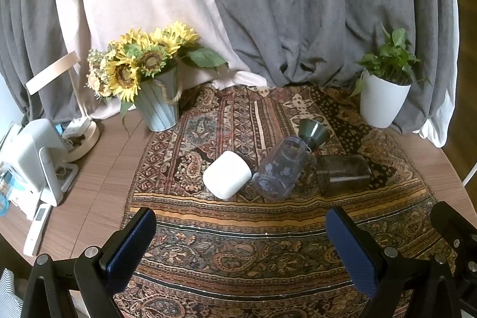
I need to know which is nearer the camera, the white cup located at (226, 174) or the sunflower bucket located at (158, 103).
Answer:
The white cup
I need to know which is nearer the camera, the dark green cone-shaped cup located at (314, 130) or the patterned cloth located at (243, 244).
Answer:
The patterned cloth
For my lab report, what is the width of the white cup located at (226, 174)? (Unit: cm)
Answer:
Roughly 8.0 centimetres
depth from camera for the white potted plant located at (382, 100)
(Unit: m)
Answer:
Roughly 0.421 metres
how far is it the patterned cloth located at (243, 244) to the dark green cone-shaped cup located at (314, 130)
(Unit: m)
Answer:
Roughly 0.266 metres
